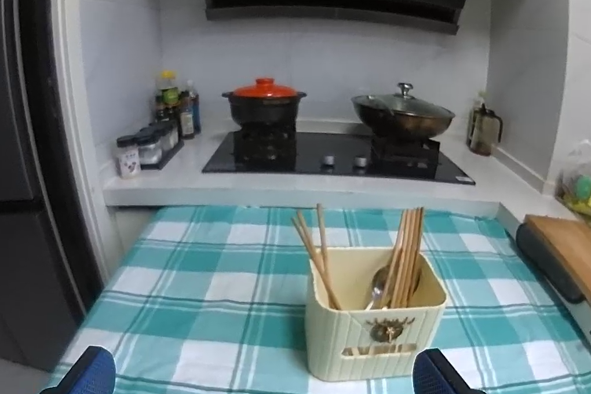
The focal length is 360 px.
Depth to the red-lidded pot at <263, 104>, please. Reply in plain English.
The distance from the camera to the red-lidded pot at <263, 104> is 0.935 m.
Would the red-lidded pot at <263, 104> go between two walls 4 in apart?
No
